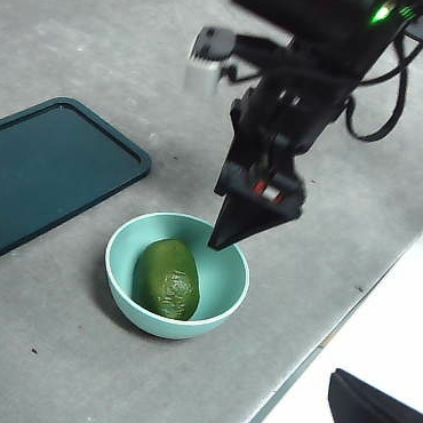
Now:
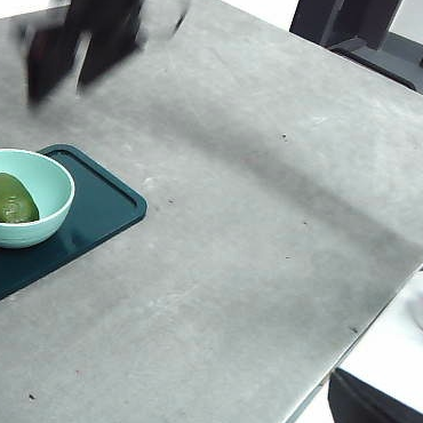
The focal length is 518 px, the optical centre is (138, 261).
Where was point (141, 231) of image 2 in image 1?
[144, 187]
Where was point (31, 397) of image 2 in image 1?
[34, 351]
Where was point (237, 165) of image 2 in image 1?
hidden
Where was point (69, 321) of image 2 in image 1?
[71, 277]
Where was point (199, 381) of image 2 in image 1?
[202, 337]
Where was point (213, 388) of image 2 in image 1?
[216, 344]
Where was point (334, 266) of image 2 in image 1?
[341, 225]
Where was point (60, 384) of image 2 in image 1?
[62, 339]
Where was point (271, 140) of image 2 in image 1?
hidden
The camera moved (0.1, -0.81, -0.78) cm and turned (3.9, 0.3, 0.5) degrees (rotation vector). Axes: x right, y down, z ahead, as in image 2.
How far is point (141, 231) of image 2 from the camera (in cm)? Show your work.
Match in image 1: (144, 187)
Lens distortion: small
Corrected for the turn = (144, 187) rotated by (-3.9, -0.3, -0.5) degrees = (141, 223)
Disparity in y = 223 - 231 = -8 px, too small to triangulate
Depth ≈ 58.6 cm
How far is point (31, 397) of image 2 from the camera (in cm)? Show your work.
Match in image 1: (34, 351)
Lens distortion: small
Corrected for the turn = (34, 351) rotated by (-3.9, -0.3, -0.5) degrees = (31, 389)
Disparity in y = 389 - 397 = -8 px, too small to triangulate
Depth ≈ 42.4 cm
